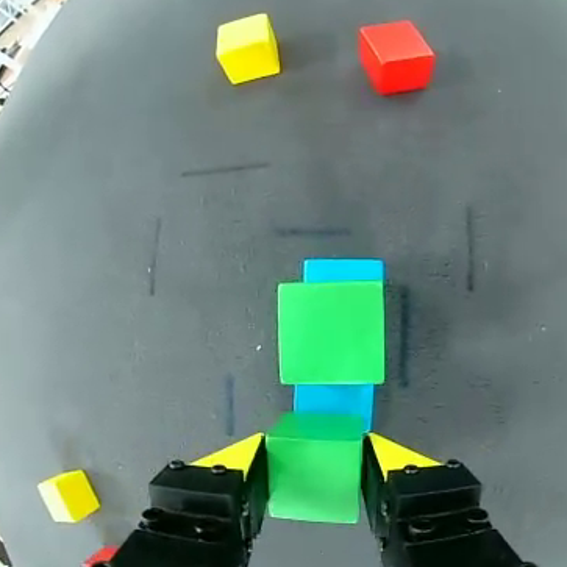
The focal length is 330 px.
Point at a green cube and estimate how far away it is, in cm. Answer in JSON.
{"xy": [328, 320], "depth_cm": 9.2}
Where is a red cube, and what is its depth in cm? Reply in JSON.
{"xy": [399, 60], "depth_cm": 12.1}
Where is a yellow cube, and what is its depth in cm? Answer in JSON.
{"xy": [246, 41], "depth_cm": 12.6}
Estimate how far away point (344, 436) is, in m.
0.095
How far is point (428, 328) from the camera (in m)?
0.147
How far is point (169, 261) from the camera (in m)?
0.160
